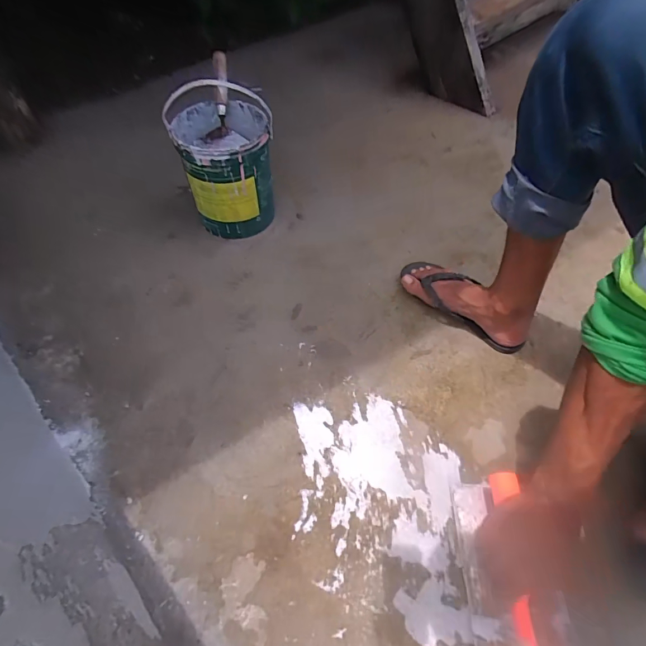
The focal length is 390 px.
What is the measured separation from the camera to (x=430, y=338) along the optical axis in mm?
697

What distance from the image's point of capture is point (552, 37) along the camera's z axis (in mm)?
367

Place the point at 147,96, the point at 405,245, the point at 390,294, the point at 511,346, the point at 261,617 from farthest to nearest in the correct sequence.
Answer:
the point at 147,96
the point at 405,245
the point at 390,294
the point at 511,346
the point at 261,617

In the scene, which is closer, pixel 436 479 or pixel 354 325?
pixel 436 479

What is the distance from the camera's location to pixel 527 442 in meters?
0.588

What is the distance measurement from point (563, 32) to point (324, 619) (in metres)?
0.665

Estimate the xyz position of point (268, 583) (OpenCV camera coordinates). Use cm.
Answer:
(-6.7, 32.1, 48.2)

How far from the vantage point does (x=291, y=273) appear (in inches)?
30.30

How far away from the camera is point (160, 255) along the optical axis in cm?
76.6

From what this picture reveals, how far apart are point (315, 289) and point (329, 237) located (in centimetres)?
15.9

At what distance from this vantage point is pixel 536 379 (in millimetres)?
661

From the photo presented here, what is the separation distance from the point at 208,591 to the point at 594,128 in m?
0.655

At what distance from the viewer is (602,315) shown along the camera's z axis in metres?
0.346

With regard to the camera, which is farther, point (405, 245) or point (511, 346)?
point (405, 245)

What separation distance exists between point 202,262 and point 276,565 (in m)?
0.532

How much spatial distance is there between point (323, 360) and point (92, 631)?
432 millimetres

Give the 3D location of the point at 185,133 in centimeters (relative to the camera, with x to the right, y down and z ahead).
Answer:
(-25.8, -35.5, 73.3)

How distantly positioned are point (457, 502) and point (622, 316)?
1.086 ft

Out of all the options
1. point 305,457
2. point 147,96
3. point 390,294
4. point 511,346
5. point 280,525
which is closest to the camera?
point 280,525

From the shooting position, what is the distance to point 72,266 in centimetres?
74.9

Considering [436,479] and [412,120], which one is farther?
[412,120]

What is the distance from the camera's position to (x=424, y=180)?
97.8cm

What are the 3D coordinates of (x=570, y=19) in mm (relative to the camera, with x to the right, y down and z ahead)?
(228, -280, 360)
